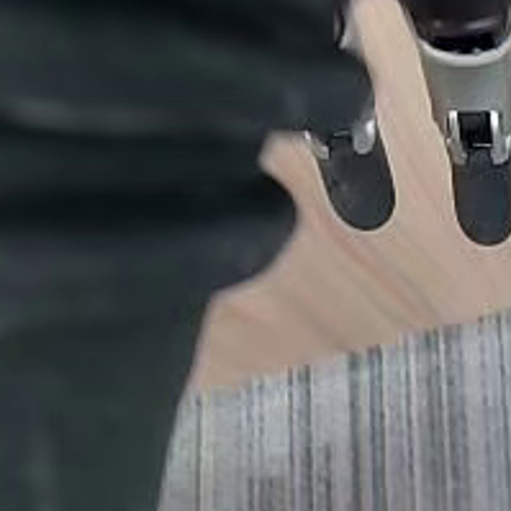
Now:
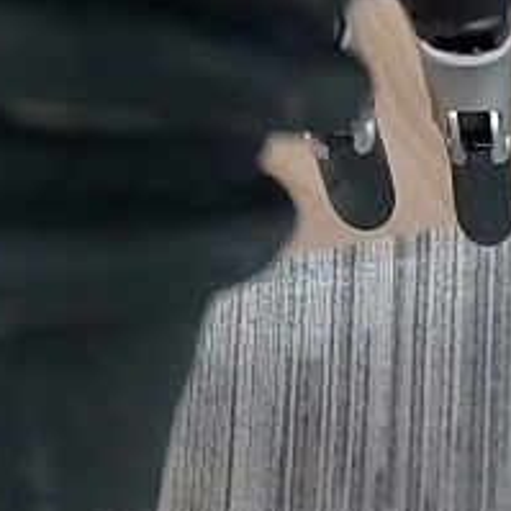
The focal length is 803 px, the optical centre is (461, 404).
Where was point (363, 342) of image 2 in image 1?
[323, 456]
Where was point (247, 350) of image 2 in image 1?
[208, 476]
